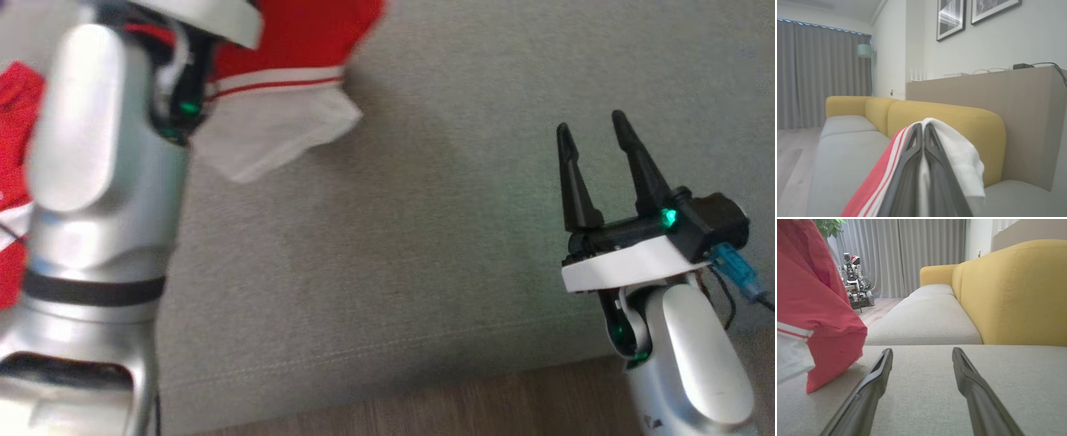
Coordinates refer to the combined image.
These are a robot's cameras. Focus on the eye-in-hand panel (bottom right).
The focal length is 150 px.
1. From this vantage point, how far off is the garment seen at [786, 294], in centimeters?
The garment seen at [786, 294] sits about 20.6cm away.
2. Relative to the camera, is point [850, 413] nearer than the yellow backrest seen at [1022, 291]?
Yep
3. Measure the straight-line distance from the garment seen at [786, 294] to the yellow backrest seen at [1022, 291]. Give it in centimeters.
Best guess: 60.5cm.
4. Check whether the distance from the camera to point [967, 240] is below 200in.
Yep
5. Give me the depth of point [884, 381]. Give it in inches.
Its depth is about 3.3in.
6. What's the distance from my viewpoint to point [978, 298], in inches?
It's roughly 31.2in from the lens.
